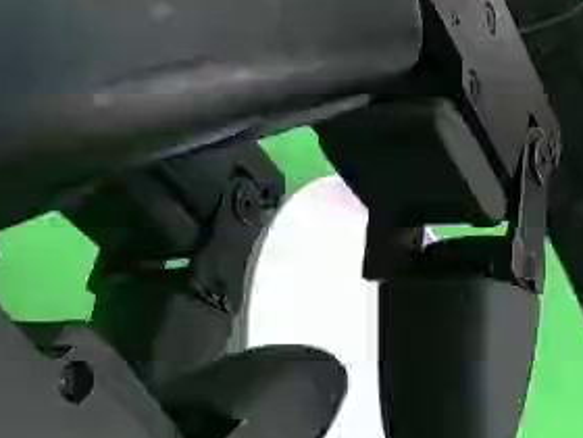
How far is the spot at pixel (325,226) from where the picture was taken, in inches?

about 13.8 in

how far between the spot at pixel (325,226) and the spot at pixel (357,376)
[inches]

about 2.6 in

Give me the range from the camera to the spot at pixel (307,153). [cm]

about 38.5 cm

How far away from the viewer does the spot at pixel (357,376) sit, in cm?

about 35.1 cm

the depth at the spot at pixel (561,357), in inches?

about 24.6 in

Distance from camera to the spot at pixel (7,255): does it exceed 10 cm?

yes

